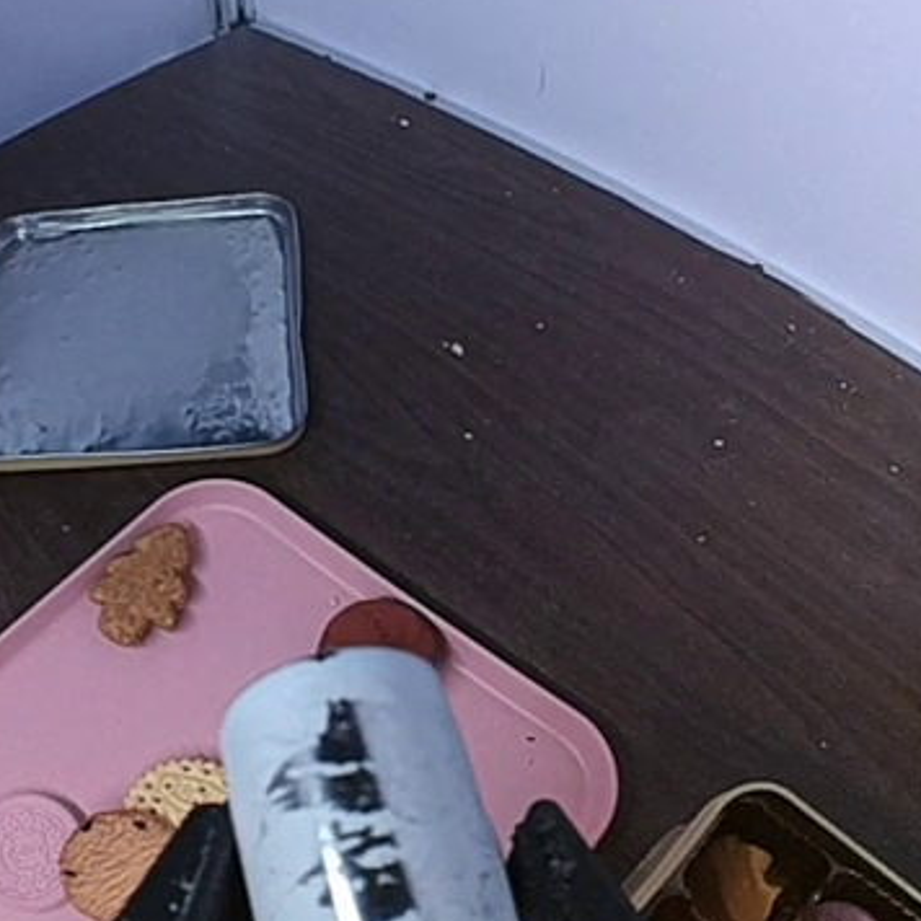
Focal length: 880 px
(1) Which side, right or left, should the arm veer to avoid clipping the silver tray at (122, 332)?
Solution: right
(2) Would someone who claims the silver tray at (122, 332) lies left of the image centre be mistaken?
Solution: no
